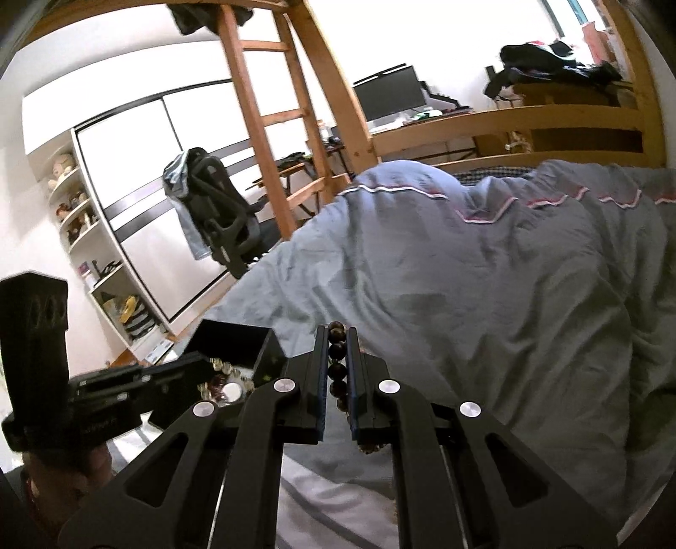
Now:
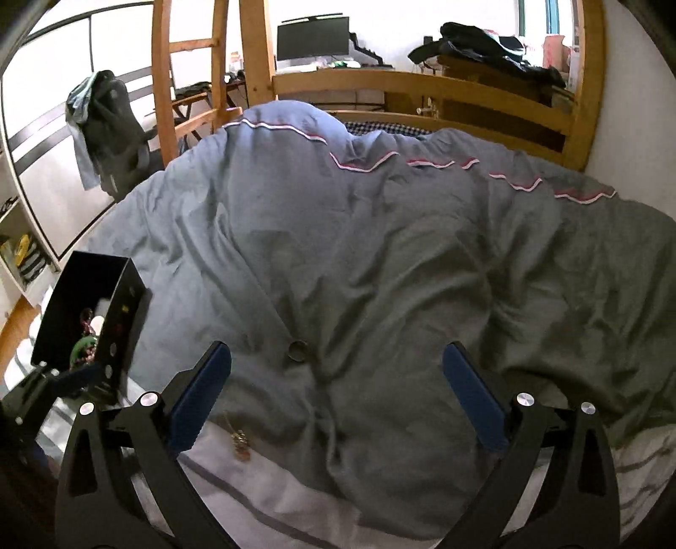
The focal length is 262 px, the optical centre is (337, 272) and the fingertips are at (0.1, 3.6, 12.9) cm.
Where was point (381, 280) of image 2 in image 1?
[540, 330]
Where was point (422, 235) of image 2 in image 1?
[569, 278]
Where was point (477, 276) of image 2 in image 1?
[620, 308]
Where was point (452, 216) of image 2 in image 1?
[587, 253]
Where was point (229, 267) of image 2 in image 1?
[382, 332]
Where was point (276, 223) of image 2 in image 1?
[425, 286]
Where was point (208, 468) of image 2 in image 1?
[358, 533]
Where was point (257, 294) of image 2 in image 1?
[417, 358]
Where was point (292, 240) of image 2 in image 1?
[446, 302]
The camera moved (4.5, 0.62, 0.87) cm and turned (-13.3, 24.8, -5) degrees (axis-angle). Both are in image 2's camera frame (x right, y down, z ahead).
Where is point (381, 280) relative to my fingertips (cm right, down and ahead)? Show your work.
In image 1: (540, 330)
Lens distortion: too large to triangulate
Depth: about 24.1 cm
Right of the camera = (x - centre x) * depth / focal length = (381 - 337) * 24.1 / 262 = 4.0 cm
Down from the camera = (y - centre y) * depth / focal length = (280 - 272) * 24.1 / 262 = 0.7 cm
From the fingertips = (right, down, depth) - fingertips = (4.0, 0.7, 24.1) - (0.1, 3.6, 12.9) = (3.9, -2.9, 11.2) cm
Would closing now pinch that exact spot? no
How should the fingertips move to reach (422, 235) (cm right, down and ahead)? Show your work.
In image 1: (569, 278)
Lens distortion: too large to triangulate
Depth: about 23.6 cm
Right of the camera: about 8.0 cm
Down from the camera: about -3.6 cm
From the fingertips = (right, down, depth) - fingertips = (8.0, -3.6, 23.6) - (0.1, 3.6, 12.9) = (7.9, -7.2, 10.7) cm
Would closing now pinch that exact spot? no
